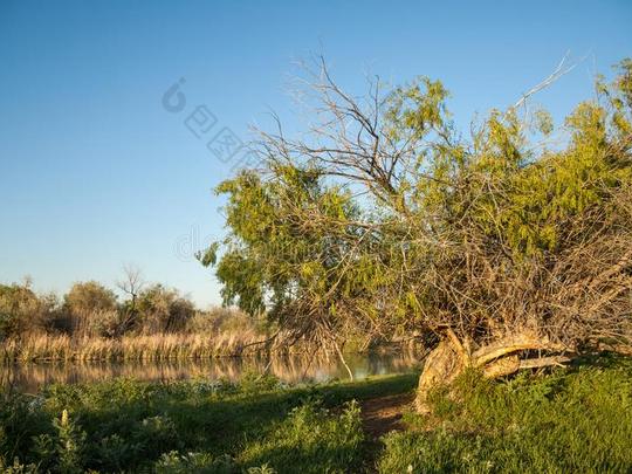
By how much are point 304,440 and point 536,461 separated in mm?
2271

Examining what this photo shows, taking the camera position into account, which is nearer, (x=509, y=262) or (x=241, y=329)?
(x=509, y=262)

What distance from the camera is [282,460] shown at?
17.7ft

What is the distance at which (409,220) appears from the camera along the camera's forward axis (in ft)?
24.5

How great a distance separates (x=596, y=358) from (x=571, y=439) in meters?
4.29

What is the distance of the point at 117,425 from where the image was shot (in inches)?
249

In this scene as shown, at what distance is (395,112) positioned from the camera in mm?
7863

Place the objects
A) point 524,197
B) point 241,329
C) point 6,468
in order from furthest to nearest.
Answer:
1. point 241,329
2. point 524,197
3. point 6,468

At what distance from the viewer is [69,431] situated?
17.3ft

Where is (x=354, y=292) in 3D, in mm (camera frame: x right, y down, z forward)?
(571, 826, 8576)

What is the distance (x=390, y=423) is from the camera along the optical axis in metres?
7.65

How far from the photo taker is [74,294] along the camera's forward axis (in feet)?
149

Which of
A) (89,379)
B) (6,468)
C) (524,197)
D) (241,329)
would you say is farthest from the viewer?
(241,329)

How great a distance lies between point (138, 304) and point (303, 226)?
37799 mm

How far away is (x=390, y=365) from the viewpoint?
75.0 feet

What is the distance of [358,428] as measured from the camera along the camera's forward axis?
6.59 meters

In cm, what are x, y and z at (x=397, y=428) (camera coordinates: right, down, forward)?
(104, 245, 728)

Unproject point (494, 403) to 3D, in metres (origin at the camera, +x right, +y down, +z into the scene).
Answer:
(2.33, 2.17, 7.46)

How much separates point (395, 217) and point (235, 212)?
2458 mm

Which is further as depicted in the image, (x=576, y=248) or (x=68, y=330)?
(x=68, y=330)

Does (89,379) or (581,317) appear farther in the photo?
(89,379)

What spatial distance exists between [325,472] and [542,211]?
14.0 ft

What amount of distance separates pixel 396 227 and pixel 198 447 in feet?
12.0
